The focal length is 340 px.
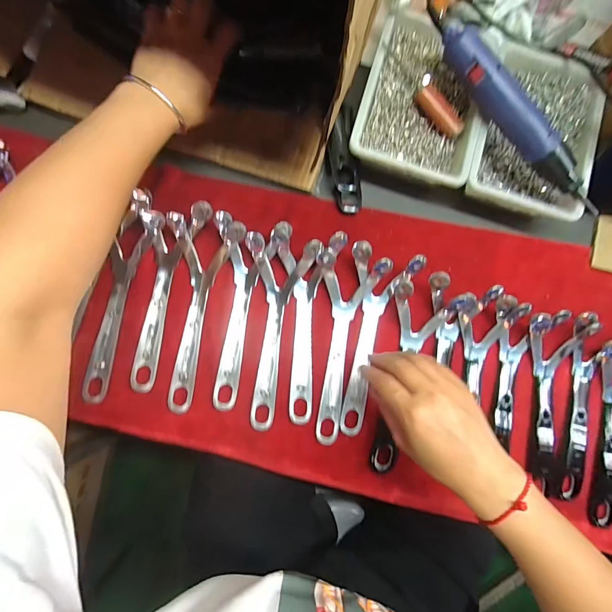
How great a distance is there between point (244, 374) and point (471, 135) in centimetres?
39.3

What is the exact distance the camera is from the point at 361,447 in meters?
0.40

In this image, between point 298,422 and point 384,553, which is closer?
point 298,422

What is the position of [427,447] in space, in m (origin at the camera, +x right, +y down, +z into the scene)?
(0.098, 0.116, 0.282)

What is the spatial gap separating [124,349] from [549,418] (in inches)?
20.26

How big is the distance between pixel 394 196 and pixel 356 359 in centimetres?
23.8

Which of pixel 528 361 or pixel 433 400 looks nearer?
pixel 433 400

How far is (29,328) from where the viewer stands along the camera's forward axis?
0.20m

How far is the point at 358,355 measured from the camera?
42.0cm

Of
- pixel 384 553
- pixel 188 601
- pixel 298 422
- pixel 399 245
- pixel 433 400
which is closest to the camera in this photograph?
pixel 188 601

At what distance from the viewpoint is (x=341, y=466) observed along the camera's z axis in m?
0.40

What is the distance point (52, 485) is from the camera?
17.6cm

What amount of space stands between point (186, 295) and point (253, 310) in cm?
8.2

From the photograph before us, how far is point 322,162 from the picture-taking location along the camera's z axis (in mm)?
440

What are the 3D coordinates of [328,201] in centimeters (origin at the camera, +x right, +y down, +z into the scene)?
(2.8, -13.3, 44.3)

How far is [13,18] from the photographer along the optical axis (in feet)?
1.26

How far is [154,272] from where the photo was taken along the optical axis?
407 millimetres

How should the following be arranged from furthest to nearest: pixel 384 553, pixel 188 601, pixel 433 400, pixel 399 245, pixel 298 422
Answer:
pixel 384 553
pixel 399 245
pixel 298 422
pixel 433 400
pixel 188 601

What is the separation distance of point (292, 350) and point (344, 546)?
31.9 centimetres

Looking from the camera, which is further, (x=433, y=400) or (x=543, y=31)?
(x=543, y=31)

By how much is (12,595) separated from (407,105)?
1.761ft

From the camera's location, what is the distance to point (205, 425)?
394mm

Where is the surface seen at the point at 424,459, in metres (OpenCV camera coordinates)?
(0.097, 0.127, 0.284)
